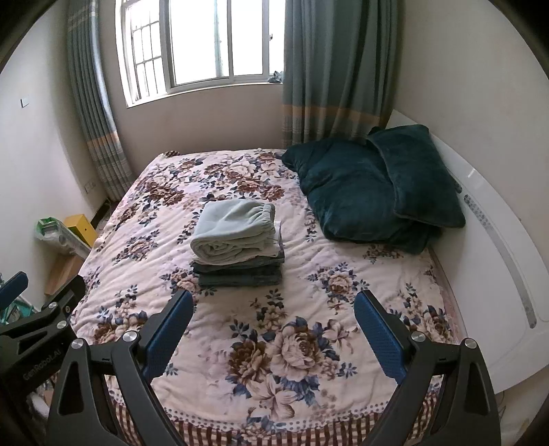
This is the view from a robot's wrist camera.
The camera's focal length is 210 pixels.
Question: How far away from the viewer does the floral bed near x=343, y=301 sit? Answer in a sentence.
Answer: It's about 0.715 m away.

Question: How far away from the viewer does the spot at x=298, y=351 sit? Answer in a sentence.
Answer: It's about 0.593 m away.

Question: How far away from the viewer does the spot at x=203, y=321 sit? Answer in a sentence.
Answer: It's about 0.654 m away.

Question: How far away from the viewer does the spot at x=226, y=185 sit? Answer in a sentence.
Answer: It's about 1.185 m away.

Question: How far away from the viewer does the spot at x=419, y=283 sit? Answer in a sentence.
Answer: It's about 0.745 m away.

